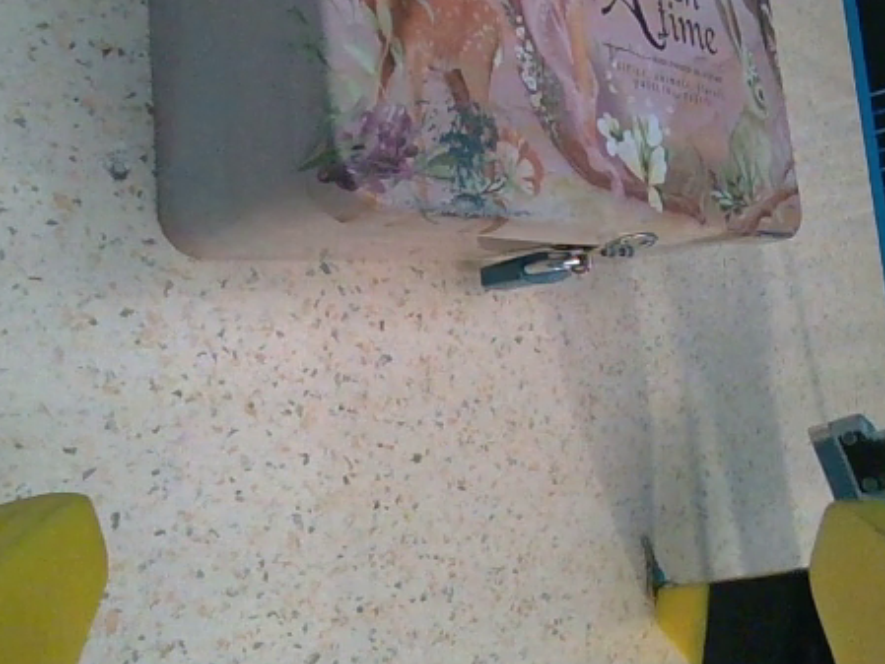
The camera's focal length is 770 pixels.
the padlock @ (535, 263) left-right relation to gripper:
right
wrist cam up-down from the gripper axis to the tin @ (466, 22):
up: 3.8 cm
the tin @ (466, 22) z-depth:
18.9 cm
the padlock @ (535, 263) depth (from camera):
26.2 cm
